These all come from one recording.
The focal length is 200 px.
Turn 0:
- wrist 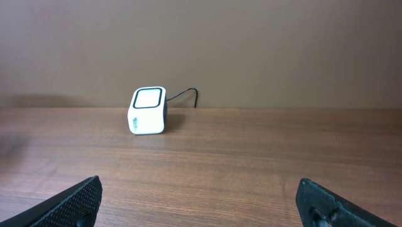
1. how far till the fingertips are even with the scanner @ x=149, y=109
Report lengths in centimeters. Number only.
38.6
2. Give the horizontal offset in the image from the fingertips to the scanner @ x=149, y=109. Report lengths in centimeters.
left: 12.5
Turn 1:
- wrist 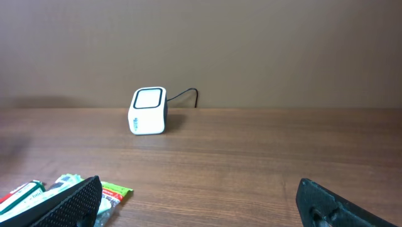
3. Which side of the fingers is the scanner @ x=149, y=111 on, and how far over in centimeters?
left: 12.5
